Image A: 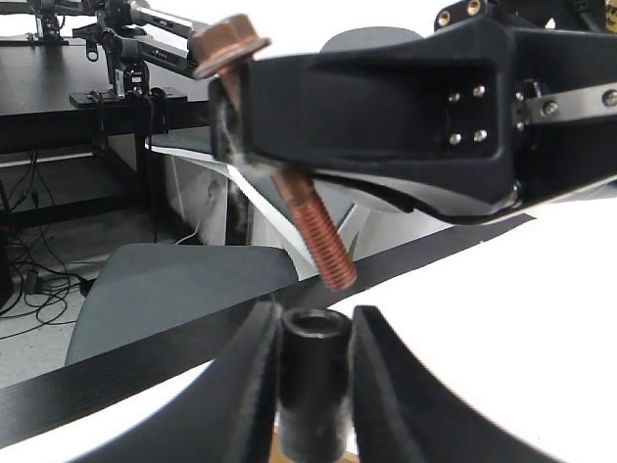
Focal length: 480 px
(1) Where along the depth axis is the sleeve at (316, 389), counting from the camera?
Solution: ~10.6 cm
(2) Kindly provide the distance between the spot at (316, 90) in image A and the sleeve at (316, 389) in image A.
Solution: ~6.7 cm
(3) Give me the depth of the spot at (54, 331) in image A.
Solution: ~134.5 cm
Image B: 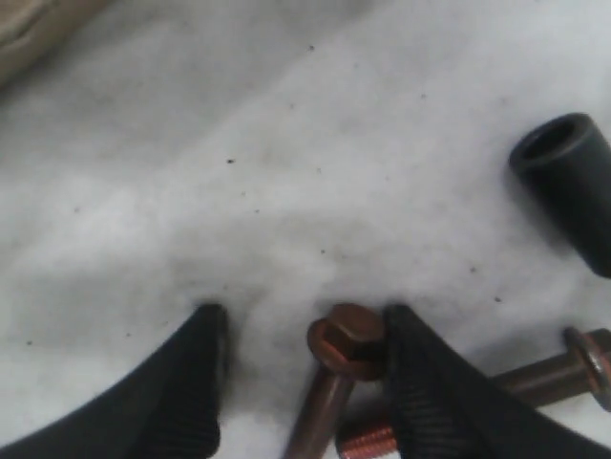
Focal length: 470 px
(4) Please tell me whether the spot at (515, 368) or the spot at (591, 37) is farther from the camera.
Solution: the spot at (515, 368)
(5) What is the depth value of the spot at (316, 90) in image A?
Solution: ~11.2 cm
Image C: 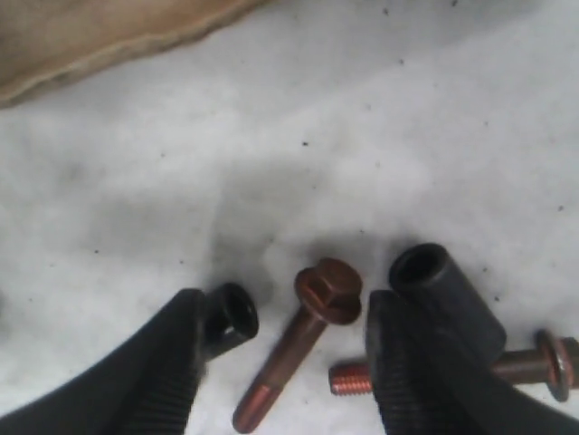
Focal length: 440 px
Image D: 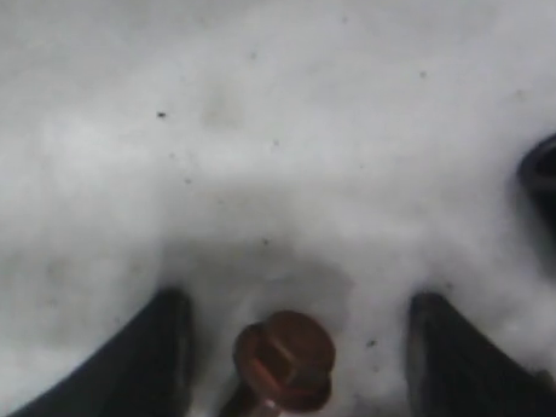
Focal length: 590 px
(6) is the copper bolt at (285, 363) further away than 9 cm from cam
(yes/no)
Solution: yes
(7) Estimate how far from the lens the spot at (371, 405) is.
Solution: ~13.3 cm
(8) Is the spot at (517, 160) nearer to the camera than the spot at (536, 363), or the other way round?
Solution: the spot at (517, 160)
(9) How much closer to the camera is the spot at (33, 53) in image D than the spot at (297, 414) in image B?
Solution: 2.6 cm
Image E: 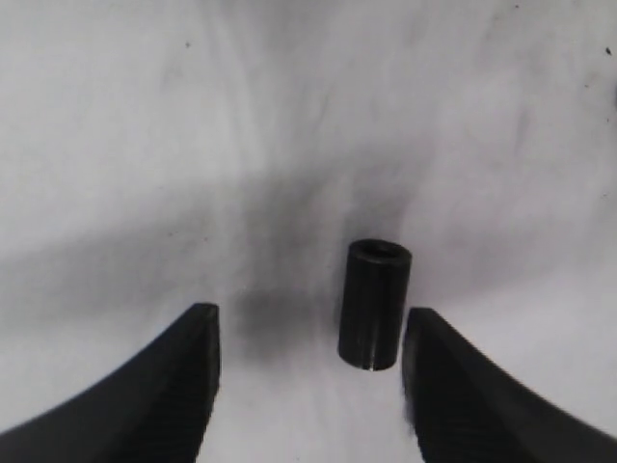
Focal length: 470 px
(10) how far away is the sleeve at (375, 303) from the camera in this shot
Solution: ~12.8 cm
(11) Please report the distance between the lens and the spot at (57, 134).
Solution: ~11.1 cm
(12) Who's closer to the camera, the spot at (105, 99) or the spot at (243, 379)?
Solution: the spot at (105, 99)
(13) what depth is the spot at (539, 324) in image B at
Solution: ~11.8 cm
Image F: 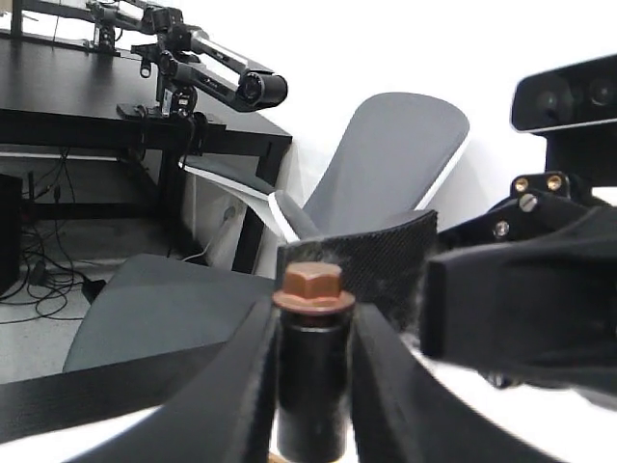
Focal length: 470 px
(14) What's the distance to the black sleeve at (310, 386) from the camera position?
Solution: ~10.4 cm
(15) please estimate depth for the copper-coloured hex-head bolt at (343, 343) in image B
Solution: ~10.5 cm
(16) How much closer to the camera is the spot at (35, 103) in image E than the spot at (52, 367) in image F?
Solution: 109.2 cm
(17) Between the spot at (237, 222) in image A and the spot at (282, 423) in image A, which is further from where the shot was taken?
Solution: the spot at (237, 222) in image A
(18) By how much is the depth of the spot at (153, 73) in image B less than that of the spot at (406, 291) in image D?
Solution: 2.5 cm
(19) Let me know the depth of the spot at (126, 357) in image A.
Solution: ~41.8 cm
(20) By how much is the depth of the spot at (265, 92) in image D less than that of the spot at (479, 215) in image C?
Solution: 2.7 cm
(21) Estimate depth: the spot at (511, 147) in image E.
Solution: ~13.8 cm
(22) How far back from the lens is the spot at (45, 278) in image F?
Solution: ~146.5 cm
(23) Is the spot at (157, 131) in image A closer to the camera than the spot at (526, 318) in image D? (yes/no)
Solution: no
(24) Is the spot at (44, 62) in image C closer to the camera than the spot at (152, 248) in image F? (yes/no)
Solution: yes
